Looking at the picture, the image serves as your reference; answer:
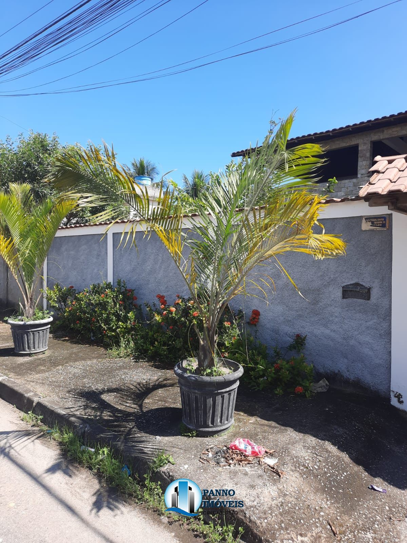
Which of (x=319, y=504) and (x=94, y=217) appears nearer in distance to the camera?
(x=319, y=504)

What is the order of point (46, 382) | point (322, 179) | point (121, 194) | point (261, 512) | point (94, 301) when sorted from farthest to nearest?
point (322, 179) > point (94, 301) > point (46, 382) > point (121, 194) > point (261, 512)

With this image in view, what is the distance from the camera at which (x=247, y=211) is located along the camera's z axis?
3.47 meters

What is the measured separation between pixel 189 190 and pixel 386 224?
58.5 ft

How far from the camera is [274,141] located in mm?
3432

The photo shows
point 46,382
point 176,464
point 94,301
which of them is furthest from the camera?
point 94,301

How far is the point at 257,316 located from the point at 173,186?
8.66 feet

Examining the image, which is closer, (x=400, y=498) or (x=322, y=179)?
(x=400, y=498)

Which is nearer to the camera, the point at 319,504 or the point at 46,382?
the point at 319,504

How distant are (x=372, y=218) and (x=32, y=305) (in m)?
5.56

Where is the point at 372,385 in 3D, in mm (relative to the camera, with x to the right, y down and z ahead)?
(2032, 1375, 4395)

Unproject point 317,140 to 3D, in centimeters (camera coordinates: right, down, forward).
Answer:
(315, -361, 1009)

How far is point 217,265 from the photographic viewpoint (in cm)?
360

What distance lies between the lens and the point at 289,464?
3020 millimetres

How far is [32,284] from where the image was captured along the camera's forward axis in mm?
6734

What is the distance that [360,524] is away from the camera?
2480 mm

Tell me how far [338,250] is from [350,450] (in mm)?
1913

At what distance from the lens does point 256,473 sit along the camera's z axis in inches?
113

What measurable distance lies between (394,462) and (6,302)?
10981mm

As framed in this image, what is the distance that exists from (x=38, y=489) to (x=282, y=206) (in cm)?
314

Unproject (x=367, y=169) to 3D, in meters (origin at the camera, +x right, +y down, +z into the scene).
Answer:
(4.28, -2.66, 9.51)

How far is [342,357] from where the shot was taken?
465 cm

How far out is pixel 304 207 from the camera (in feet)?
11.0
